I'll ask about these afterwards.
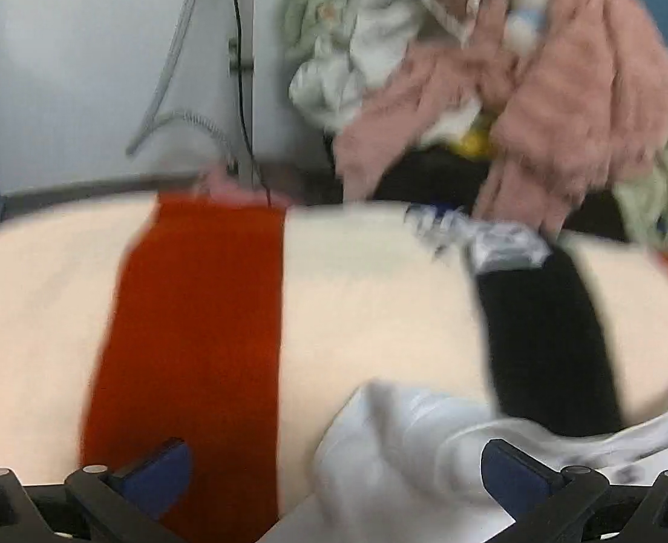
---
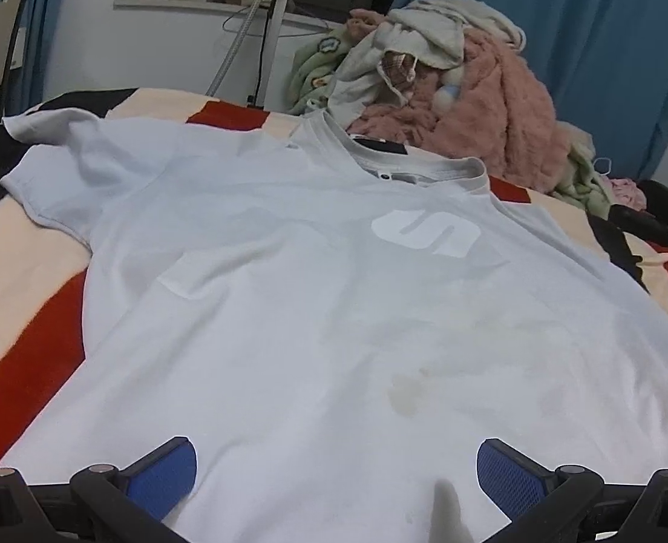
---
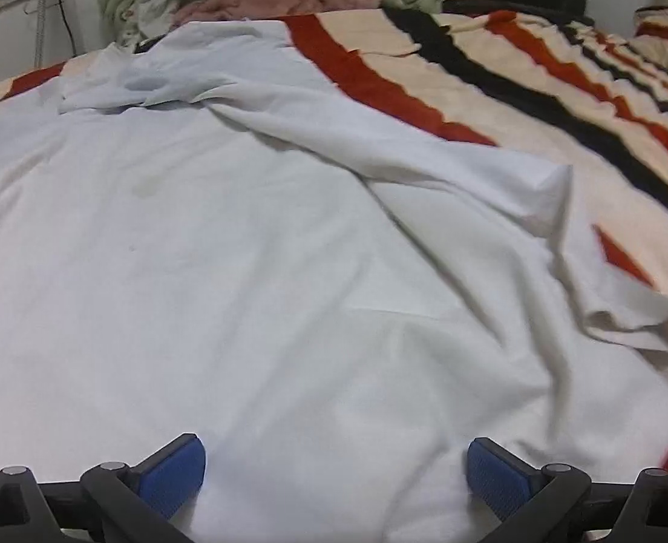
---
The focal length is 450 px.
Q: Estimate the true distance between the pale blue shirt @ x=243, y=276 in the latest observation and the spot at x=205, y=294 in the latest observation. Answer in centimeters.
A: Around 1.9 cm.
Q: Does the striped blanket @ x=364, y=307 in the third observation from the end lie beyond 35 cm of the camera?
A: No.
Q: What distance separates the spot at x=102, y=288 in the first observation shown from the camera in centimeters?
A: Around 16.3 cm.
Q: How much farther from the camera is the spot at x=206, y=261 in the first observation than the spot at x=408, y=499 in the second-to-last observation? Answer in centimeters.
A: 2.4 cm.
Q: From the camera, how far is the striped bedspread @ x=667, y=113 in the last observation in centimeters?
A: Around 53.6 cm.
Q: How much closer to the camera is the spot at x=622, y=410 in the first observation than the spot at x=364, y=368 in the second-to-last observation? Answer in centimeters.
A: 5.5 cm.
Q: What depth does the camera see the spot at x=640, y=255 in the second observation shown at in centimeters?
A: Around 62.8 cm.
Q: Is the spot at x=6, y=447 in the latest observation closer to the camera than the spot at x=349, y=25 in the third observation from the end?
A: Yes.
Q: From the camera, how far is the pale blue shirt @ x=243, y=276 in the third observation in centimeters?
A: Around 19.8 cm.
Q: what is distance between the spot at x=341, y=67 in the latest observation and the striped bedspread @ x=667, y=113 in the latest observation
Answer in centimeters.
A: Around 51.3 cm.
